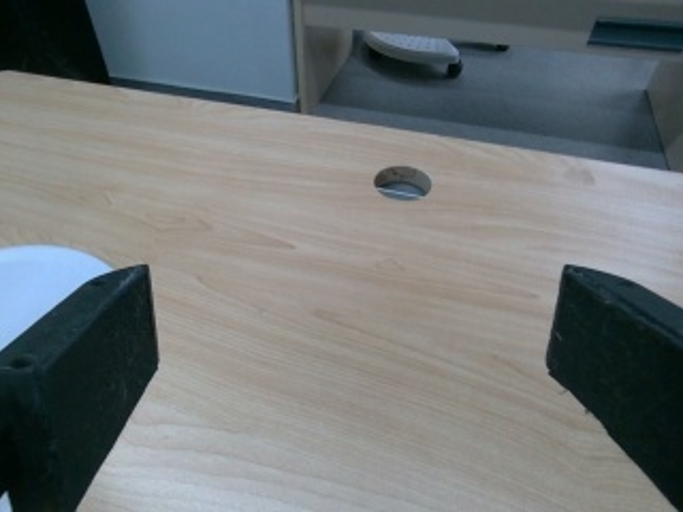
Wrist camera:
> Report the depth value at pixel column 596, row 248. I need it in inches. Roughly is fine.
approximately 14 inches
> Report the depth value at pixel column 293, row 361. I need it in inches. Roughly is fine.
approximately 11 inches
> Report the depth value at pixel column 385, row 250. I need it in inches. Roughly is fine.
approximately 14 inches
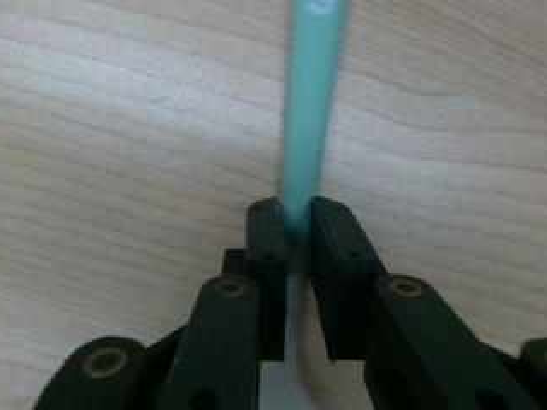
> Report the depth value at pixel column 214, row 357. I need it in inches. Roughly is fine.
approximately 2 inches
> Report the depth value at pixel column 523, row 24. I need it in inches. Roughly is fine.
approximately 4 inches
> Report the depth value at pixel column 168, row 219. I need it in inches. Roughly is fine.
approximately 4 inches
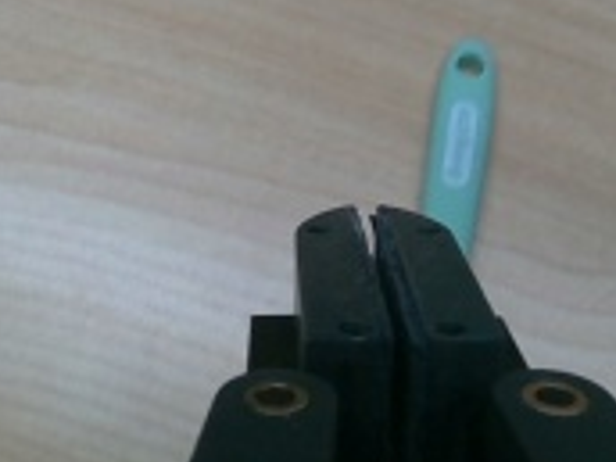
> Report the depth value at pixel column 399, row 148. I need it in inches. Roughly is fine.
approximately 8 inches
> Report the depth value at pixel column 413, row 5. I need it in inches. Roughly is fine.
approximately 9 inches
> Report the depth value at pixel column 216, row 363. I need it in inches. Roughly is fine.
approximately 7 inches
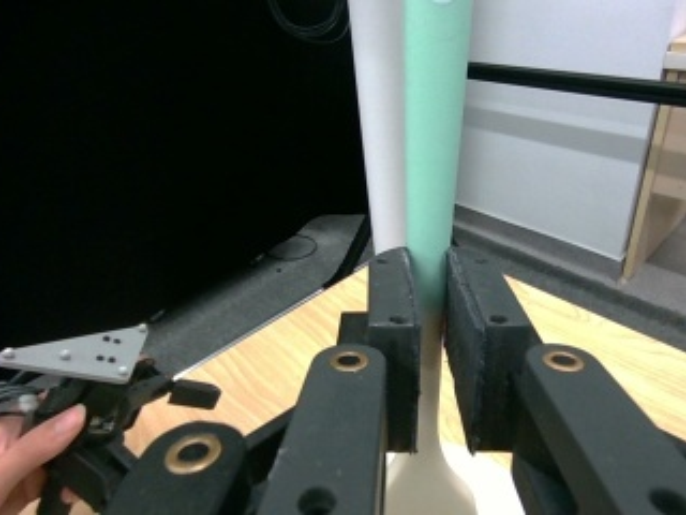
> Report the depth value at pixel column 65, row 174. I need it in inches. Roughly is fine.
approximately 49 inches
> Report the depth value at pixel column 363, row 361. I need it in inches. Roughly is fine.
approximately 3 inches
> Report the depth value at pixel column 281, row 297. I need it in inches. Roughly is fine.
approximately 65 inches
